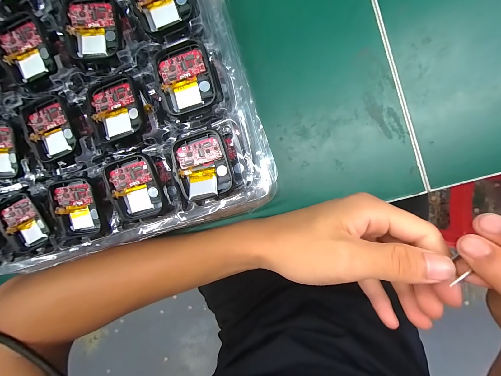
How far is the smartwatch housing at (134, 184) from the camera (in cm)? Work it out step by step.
Edge pixels: (125, 158), (144, 218)
Physical size ~ 4.5 cm
Size in pixels = sqrt((144 - 125)**2 + (218 - 158)**2) = 63 px
Focal length ~ 210 px
Distance = focal length * physical size / size in pixels = 210 * 4.5 / 63 = 15.0 cm
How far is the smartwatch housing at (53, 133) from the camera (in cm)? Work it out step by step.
Edge pixels: (41, 98), (64, 159)
Physical size ~ 4.8 cm
Size in pixels = sqrt((64 - 41)**2 + (159 - 98)**2) = 65 px
Distance = focal length * physical size / size in pixels = 210 * 4.8 / 65 = 15.5 cm
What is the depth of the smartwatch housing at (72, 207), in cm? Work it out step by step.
Edge pixels: (71, 178), (83, 235)
Physical size ~ 4.3 cm
Size in pixels = sqrt((83 - 71)**2 + (235 - 178)**2) = 58 px
Distance = focal length * physical size / size in pixels = 210 * 4.3 / 58 = 15.6 cm
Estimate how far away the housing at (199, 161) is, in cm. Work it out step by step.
Edge pixels: (193, 135), (215, 197)
Physical size ~ 4.3 cm
Size in pixels = sqrt((215 - 193)**2 + (197 - 135)**2) = 66 px
Distance = focal length * physical size / size in pixels = 210 * 4.3 / 66 = 13.7 cm
